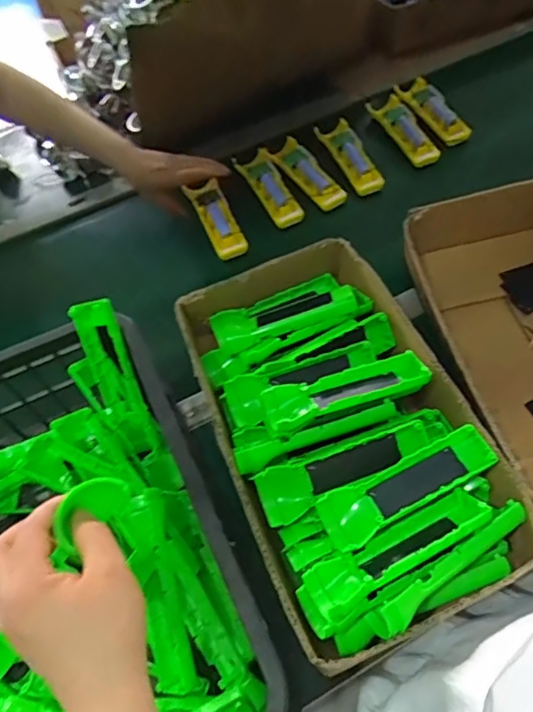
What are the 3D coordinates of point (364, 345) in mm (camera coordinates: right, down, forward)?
(107, -11, 581)

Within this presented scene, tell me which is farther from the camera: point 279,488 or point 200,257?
point 200,257

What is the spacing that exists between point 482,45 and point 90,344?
1157mm

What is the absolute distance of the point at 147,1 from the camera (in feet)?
3.01

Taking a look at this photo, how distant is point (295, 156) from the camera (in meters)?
0.87

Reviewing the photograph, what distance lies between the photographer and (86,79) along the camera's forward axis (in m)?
1.00

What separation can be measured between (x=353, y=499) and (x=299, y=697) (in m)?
0.17

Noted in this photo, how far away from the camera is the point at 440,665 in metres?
0.43

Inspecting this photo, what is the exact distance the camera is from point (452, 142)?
878mm

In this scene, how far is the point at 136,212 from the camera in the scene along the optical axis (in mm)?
835

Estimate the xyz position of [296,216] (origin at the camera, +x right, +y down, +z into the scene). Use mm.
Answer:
(44, -202, 796)

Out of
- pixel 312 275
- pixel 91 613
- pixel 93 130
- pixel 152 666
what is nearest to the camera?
pixel 91 613

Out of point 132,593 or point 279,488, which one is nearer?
point 132,593

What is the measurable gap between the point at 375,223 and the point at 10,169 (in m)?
0.65

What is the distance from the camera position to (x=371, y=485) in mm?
471

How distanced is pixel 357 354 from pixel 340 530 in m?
0.20

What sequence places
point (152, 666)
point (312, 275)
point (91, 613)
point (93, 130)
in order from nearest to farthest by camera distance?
point (91, 613), point (152, 666), point (312, 275), point (93, 130)

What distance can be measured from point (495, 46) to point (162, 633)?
4.322 feet

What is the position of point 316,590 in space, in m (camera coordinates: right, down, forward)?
(0.041, 0.193, 0.434)

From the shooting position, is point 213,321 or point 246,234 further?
point 246,234

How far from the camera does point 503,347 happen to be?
24.00 inches

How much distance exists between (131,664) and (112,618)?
25 millimetres

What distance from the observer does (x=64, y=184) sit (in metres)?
0.96
